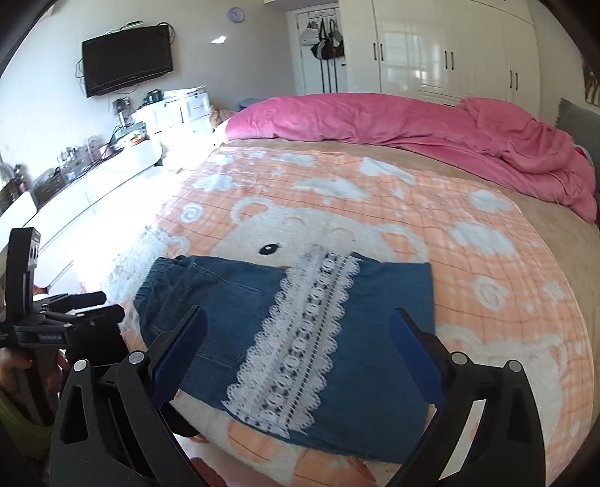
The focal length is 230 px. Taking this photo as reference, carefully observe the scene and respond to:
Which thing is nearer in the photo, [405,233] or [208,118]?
[405,233]

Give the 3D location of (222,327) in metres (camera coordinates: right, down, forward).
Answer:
(-0.081, 0.086, 0.227)

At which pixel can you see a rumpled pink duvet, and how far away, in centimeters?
(412,124), 65.4 centimeters

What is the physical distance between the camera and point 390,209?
1.319 ft

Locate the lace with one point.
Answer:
(300, 348)

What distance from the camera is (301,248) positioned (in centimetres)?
35.0

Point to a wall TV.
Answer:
[127, 58]

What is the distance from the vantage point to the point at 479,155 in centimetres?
52.2

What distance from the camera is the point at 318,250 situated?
27.3cm

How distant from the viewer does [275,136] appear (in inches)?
35.19

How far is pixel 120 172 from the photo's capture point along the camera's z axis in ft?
3.406

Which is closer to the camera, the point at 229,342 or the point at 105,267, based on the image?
the point at 229,342

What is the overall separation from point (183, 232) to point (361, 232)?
334 mm

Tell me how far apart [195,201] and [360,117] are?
648mm

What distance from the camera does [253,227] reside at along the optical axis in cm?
40.8

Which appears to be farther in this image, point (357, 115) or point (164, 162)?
point (164, 162)

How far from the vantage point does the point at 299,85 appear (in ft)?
9.445

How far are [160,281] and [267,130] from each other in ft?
2.727

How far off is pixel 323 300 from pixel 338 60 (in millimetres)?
3441

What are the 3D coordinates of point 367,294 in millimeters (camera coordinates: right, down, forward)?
(76, 53, 242)
